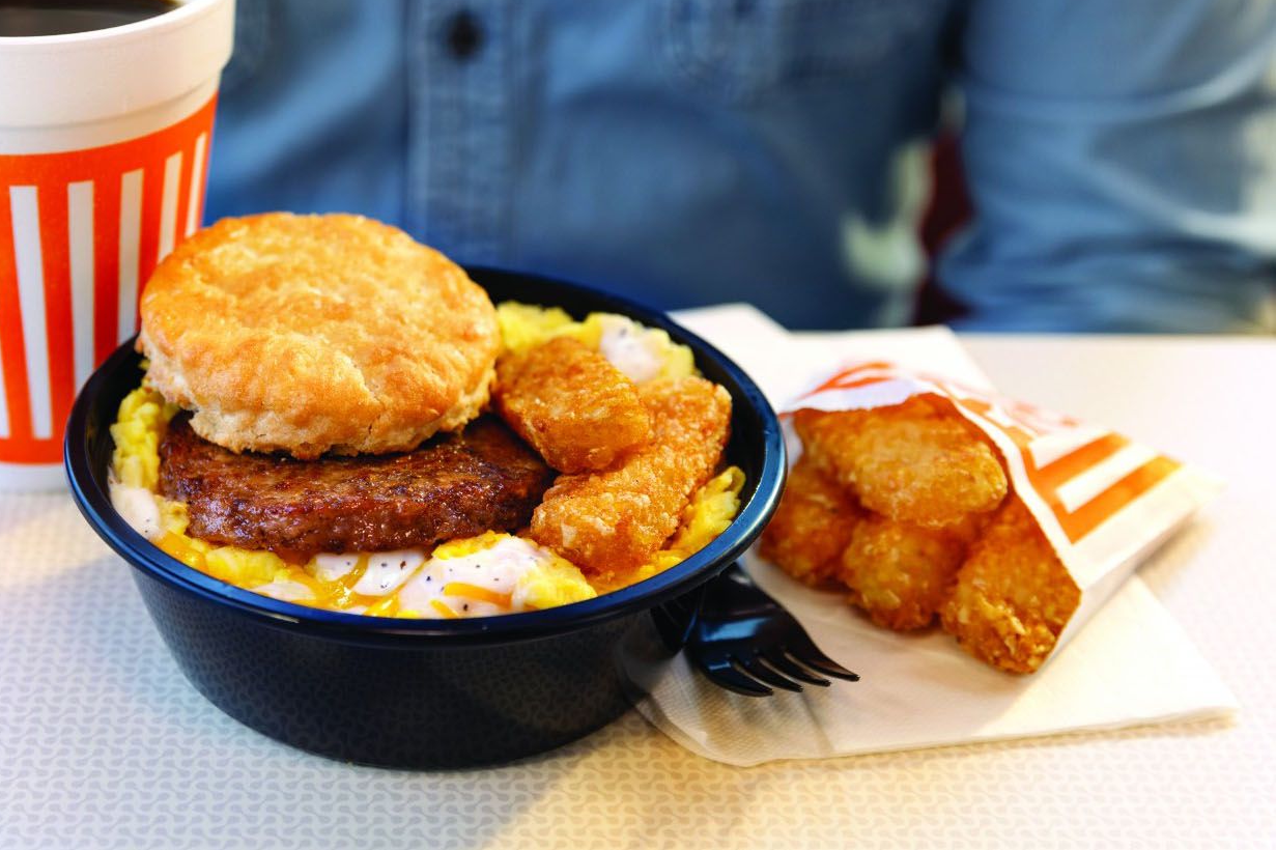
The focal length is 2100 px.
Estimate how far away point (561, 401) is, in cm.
45.8
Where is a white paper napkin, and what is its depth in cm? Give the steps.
Position in the image: (919, 666)
Opposite edges: (685, 320), (1231, 711)
Span in the image = sqrt((1231 - 685)^2 + (711 - 320)^2) = 672 px
Real span ≈ 15.0 cm
Distance from the camera = focal length * real span / span in the image = 2100 * 15.0 / 672 = 46.9 cm
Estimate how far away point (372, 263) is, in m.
0.485
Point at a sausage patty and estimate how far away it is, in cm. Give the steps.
Position in the image: (352, 490)
Opposite edges: (163, 493), (551, 481)
Span in the image = sqrt((551 - 163)^2 + (493 - 481)^2) = 388 px
Real span ≈ 8.2 cm
Distance from the camera = focal length * real span / span in the image = 2100 * 8.2 / 388 = 44.4 cm
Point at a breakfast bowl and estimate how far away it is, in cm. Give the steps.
Position in the image: (426, 660)
Opposite edges: (163, 635), (750, 544)
Span in the image = sqrt((750 - 163)^2 + (635 - 544)^2) = 594 px
Real span ≈ 12.3 cm
Distance from the camera = focal length * real span / span in the image = 2100 * 12.3 / 594 = 43.5 cm
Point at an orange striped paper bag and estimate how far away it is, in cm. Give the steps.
Position in the image: (1049, 474)
Opposite edges: (841, 369), (1169, 532)
Span in the image = sqrt((1169 - 841)^2 + (532 - 369)^2) = 366 px
Real span ≈ 8.8 cm
Distance from the camera = focal length * real span / span in the image = 2100 * 8.8 / 366 = 50.5 cm
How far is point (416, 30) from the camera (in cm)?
67.2
